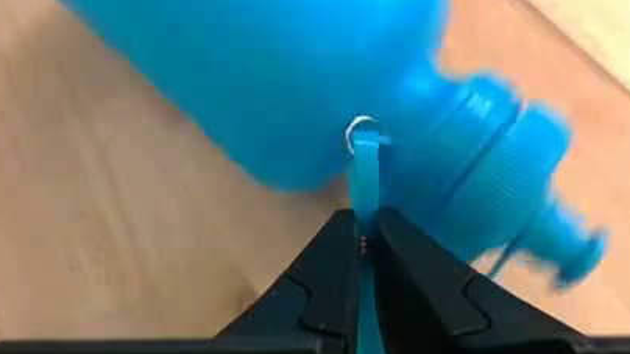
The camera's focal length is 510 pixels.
Query: which one is more distant pixel <351, 100> or pixel <629, 312>
Answer in JSON.
Result: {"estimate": "pixel <629, 312>"}
Query: What is the distance between the camera and pixel <407, 189> (centimetres)? Answer in JSON.
Result: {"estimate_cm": 11.4}
Query: How far is pixel <127, 298> located from pixel <482, 130> (centimetres)? Answer in JSON.
Result: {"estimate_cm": 11.8}
Query: Camera distance of pixel <127, 298> (centimetres)? Answer in JSON.
Result: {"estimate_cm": 16.1}
Query: Compared with pixel <33, 242>, is pixel <482, 130> closer to the camera? Answer in JSON.
Result: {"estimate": true}
Query: distance camera pixel <576, 47>
Give it in centimetres. Answer in JSON.
Result: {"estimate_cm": 17.9}
